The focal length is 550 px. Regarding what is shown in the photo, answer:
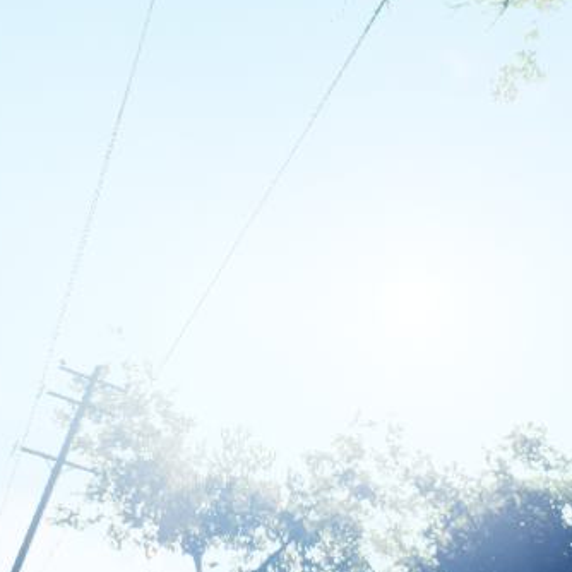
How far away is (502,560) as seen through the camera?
128 feet

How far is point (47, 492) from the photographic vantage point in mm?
12686

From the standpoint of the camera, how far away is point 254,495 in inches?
920

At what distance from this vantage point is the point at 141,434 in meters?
23.1

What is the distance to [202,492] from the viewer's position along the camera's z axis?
81.7 ft

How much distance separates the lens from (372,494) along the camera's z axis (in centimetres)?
2337

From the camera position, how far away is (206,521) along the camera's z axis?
83.1 feet
